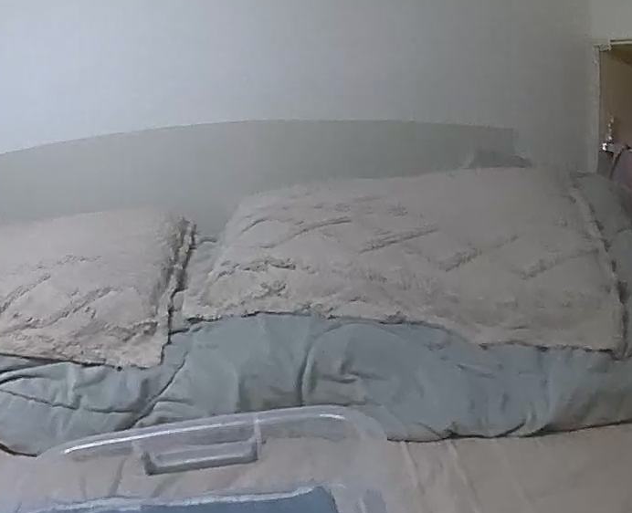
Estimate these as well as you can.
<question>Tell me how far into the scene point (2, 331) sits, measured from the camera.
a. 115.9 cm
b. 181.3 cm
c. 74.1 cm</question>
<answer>c.</answer>
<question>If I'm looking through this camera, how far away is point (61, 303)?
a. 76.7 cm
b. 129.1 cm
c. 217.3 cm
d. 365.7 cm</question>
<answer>a.</answer>
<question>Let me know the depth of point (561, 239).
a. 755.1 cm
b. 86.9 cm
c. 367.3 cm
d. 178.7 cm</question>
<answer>b.</answer>
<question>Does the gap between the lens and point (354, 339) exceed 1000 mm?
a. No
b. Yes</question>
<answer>a.</answer>
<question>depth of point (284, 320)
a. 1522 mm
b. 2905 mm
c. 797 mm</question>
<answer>c.</answer>
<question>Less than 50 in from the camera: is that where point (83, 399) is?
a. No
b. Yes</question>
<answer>b.</answer>
